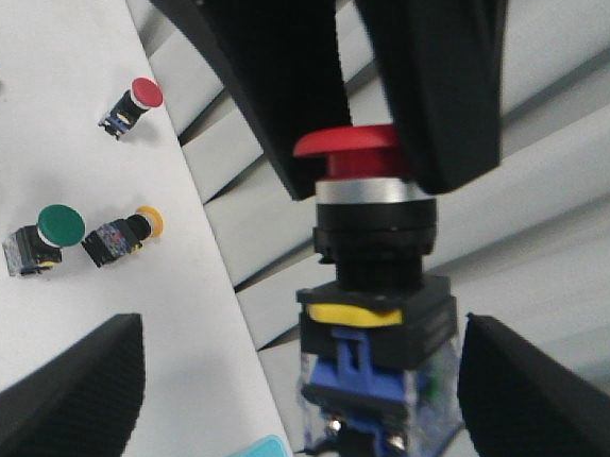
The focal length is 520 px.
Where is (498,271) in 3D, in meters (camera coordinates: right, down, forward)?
(0.176, 0.039, 0.477)

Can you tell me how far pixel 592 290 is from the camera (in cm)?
41.0

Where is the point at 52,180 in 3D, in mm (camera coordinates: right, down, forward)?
(-257, -49, 536)

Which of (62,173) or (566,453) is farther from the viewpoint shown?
(62,173)

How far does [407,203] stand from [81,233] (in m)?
0.390

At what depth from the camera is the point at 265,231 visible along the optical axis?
2.044 ft

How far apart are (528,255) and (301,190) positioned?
0.392 metres

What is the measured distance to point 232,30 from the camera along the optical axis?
0.117 m

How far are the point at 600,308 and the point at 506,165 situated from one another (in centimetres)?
13.4

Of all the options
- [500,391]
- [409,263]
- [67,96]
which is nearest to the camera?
[500,391]

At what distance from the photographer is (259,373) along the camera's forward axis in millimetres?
641

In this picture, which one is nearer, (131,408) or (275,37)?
(131,408)

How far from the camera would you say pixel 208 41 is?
11.9 centimetres

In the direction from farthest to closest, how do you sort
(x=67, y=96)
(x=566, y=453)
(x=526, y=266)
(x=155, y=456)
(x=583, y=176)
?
1. (x=67, y=96)
2. (x=155, y=456)
3. (x=526, y=266)
4. (x=583, y=176)
5. (x=566, y=453)

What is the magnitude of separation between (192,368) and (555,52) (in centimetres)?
46.0

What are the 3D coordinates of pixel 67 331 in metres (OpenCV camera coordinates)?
(-0.217, 0.093, 0.481)

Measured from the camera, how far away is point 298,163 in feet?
0.452

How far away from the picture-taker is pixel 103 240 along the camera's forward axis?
20.31 inches

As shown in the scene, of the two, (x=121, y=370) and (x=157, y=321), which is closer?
(x=121, y=370)

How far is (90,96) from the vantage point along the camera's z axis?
2.046 ft

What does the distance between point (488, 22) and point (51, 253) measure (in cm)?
44.2

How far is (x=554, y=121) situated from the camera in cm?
44.8

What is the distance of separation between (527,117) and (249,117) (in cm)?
41.0
